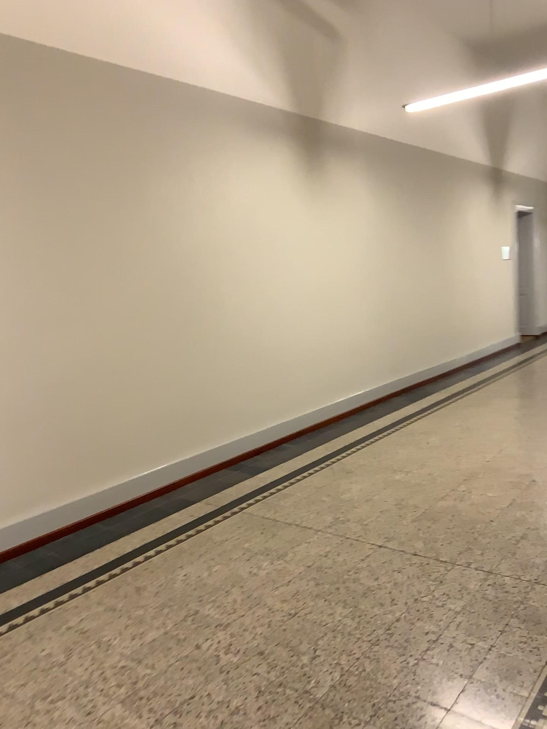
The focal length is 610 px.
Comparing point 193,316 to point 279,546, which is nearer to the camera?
point 279,546

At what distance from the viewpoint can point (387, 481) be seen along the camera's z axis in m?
4.33

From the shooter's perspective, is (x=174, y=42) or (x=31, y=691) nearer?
(x=31, y=691)

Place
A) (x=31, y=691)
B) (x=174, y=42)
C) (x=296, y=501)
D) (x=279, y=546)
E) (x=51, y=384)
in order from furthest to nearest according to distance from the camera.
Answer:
(x=174, y=42) → (x=296, y=501) → (x=51, y=384) → (x=279, y=546) → (x=31, y=691)

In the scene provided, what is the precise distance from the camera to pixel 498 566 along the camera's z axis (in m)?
2.98

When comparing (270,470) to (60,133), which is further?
(270,470)

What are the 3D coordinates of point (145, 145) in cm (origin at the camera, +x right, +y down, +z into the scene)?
(-92, -154, 433)

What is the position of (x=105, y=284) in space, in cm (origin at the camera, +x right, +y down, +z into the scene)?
(-113, -52, 408)

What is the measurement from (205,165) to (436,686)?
3.95m

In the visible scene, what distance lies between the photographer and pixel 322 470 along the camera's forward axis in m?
4.70

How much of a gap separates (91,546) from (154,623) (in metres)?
1.02

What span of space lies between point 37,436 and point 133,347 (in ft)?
3.02

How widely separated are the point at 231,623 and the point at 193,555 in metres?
0.77

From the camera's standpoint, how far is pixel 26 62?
3596 millimetres

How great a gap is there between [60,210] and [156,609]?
7.98 feet

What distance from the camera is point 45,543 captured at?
366cm

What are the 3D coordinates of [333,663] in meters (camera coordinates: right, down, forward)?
(0.23, 1.16, 2.34)

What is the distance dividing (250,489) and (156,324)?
4.50ft

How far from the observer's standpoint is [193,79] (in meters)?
4.67

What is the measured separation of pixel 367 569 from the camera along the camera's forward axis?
10.1 feet

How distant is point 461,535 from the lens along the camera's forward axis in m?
3.36

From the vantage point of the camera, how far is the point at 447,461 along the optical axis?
15.3ft

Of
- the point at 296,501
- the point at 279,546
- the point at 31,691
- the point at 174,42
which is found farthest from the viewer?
the point at 174,42
